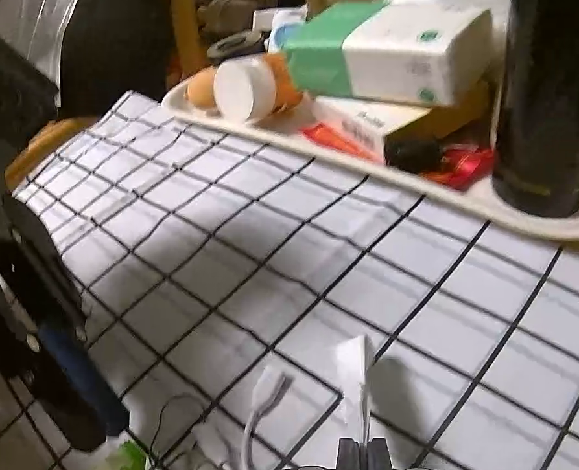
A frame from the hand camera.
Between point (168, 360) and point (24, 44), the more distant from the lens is point (24, 44).
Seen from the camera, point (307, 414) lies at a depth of 21.1 cm.
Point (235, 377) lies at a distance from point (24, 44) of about 67.6 cm.
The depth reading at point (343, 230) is 29.8 cm.
